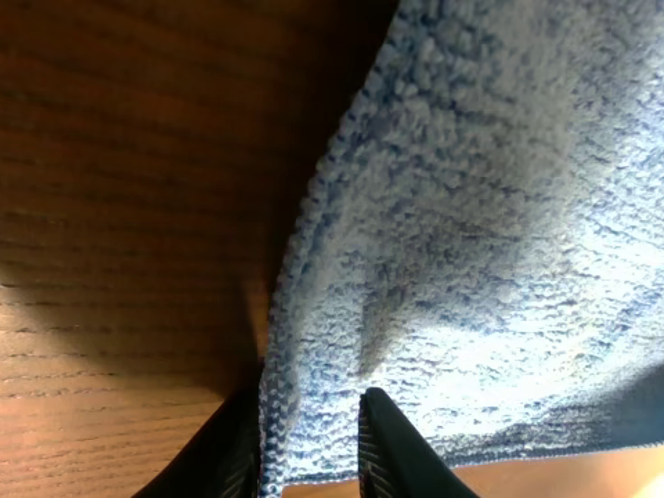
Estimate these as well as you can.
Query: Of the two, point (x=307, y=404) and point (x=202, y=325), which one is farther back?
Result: Point (x=307, y=404)
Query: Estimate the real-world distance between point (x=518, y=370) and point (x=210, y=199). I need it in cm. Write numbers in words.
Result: Twelve centimetres
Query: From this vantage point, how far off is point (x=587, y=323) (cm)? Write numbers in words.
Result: Fifteen centimetres
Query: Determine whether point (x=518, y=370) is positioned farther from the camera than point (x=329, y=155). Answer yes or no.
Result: Yes
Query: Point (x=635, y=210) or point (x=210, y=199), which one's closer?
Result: Point (x=210, y=199)
